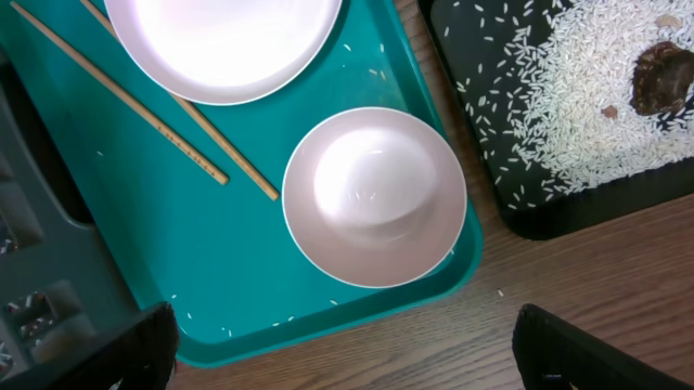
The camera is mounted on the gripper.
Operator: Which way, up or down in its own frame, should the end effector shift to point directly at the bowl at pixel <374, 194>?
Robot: Down
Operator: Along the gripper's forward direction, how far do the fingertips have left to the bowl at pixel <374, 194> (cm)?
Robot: 17.7 centimetres
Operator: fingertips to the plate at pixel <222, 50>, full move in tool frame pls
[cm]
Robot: Left by 9.7 centimetres, up by 5.9 centimetres, forward by 22.4 centimetres
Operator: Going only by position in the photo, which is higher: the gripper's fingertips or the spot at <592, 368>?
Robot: The gripper's fingertips
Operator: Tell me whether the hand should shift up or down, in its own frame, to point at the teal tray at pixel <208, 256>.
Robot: Down
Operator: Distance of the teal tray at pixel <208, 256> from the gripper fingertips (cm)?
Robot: 25.2 centimetres
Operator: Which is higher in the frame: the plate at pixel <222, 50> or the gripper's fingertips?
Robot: The plate at pixel <222, 50>
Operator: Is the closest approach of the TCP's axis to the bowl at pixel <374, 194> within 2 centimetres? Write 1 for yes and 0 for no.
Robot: 0
